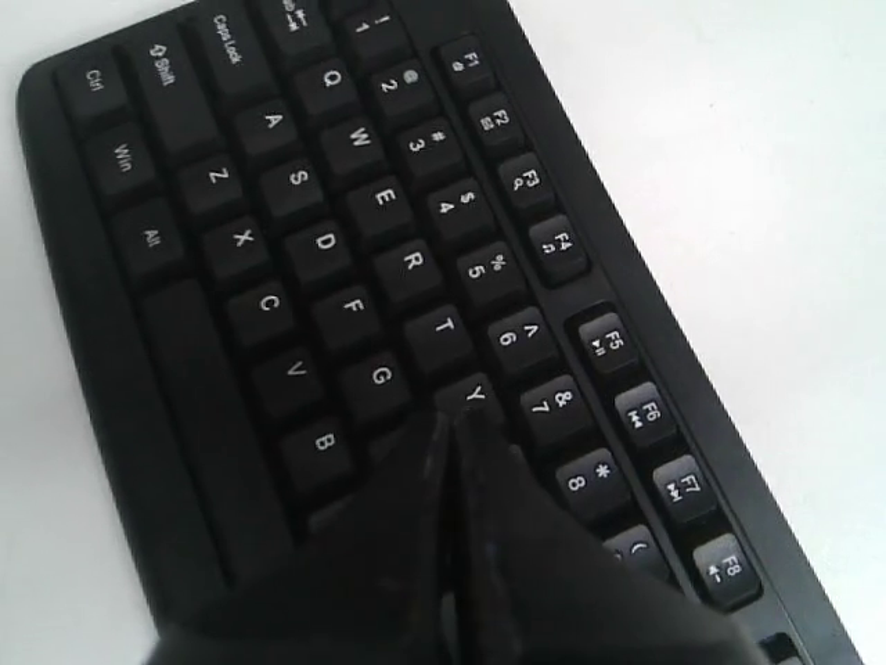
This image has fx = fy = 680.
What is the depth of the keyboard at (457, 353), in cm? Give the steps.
Physical span ≈ 14.5 cm
Edges: (106, 464), (658, 291)
Span in the image = √((658 - 106)² + (464 - 291)²) = 578 px
Depth = focal length × physical span / span in the image = 680 × 14.5 / 578 = 17.1 cm
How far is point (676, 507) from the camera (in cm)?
16.0
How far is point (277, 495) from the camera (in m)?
0.163
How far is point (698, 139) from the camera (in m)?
0.209
